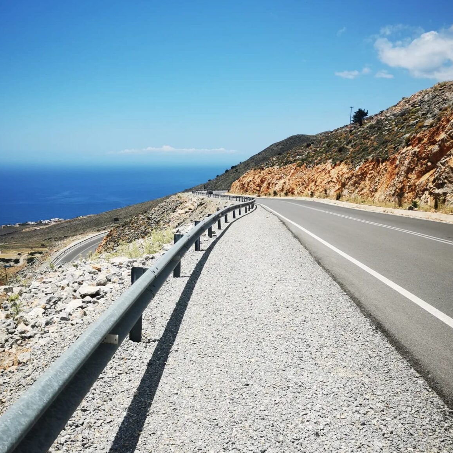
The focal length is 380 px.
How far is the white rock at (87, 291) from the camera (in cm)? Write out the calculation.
Opposite edges: (77, 291), (101, 290)
Physical span ≈ 38.2 cm
Span in the image = √((101 − 77)² + (291 − 290)²) = 24 px
Distance from the camera = focal length × physical span ÷ span in the image = 380 × 38.2 ÷ 24 = 604.8 cm
